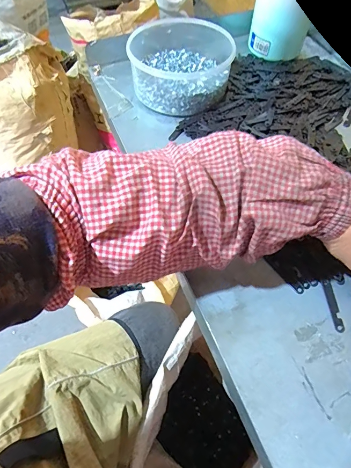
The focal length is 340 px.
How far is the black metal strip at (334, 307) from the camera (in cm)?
32.7
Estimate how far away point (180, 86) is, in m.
0.48
